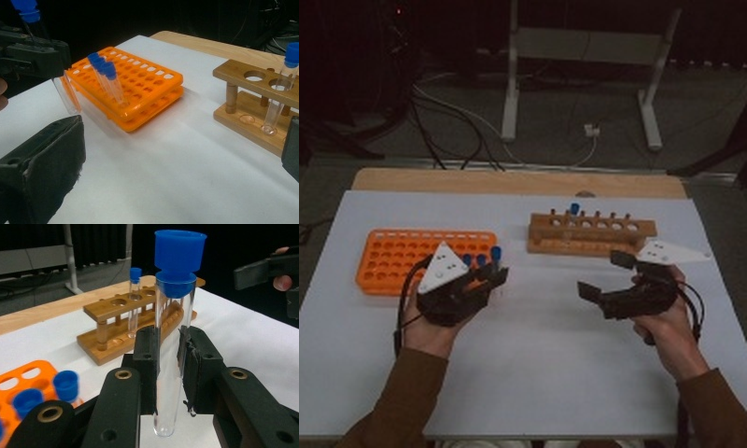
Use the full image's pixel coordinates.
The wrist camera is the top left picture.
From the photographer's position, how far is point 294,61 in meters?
0.17

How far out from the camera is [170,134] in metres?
0.30

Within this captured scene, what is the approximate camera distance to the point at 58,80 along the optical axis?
0.19m

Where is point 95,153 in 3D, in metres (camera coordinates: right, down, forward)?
(-0.078, 0.061, 0.303)

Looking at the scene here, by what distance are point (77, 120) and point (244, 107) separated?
10.23 inches

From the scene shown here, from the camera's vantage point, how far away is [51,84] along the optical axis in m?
0.51

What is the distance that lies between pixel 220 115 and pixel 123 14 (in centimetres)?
122.0

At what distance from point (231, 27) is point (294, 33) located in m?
0.70

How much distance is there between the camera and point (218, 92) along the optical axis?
1.134 feet

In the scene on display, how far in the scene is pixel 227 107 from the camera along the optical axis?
0.908 feet

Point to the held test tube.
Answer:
[65, 92]

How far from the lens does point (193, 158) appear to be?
0.26m

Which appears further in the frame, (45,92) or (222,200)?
(45,92)

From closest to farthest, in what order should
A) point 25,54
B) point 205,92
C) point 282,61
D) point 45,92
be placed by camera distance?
1. point 25,54
2. point 205,92
3. point 282,61
4. point 45,92

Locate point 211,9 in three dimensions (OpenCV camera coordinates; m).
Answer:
(0.445, -0.732, 1.419)

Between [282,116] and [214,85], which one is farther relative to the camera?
[214,85]

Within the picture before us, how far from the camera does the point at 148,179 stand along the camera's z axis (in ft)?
0.82

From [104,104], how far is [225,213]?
21.9 cm
